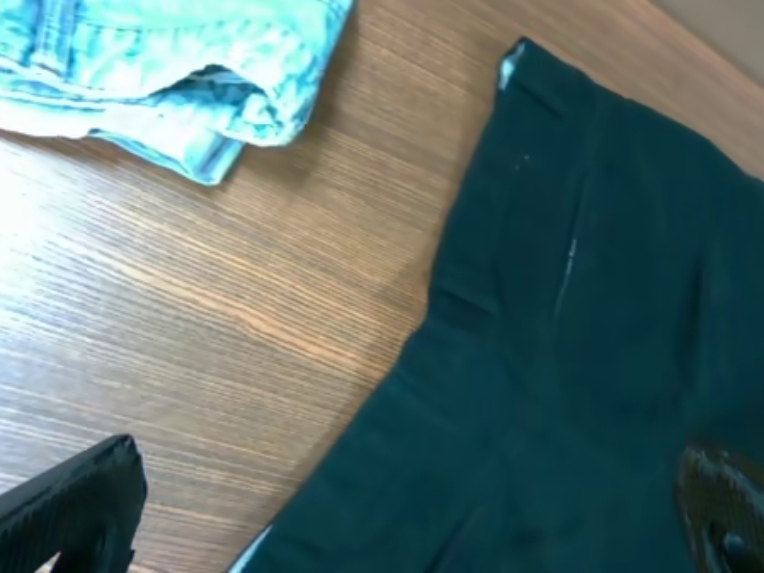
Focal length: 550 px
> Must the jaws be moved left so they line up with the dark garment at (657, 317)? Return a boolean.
false
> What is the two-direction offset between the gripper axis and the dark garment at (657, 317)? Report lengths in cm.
right by 18.2 cm; down by 14.3 cm
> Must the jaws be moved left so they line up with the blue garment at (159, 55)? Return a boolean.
true
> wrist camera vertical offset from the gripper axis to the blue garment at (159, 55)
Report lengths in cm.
up by 4.8 cm
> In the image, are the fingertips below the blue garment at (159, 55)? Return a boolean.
true
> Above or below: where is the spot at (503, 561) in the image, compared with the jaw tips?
below
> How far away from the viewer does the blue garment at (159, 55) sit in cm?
26.3 cm
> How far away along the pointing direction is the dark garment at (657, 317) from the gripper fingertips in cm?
28.5 cm
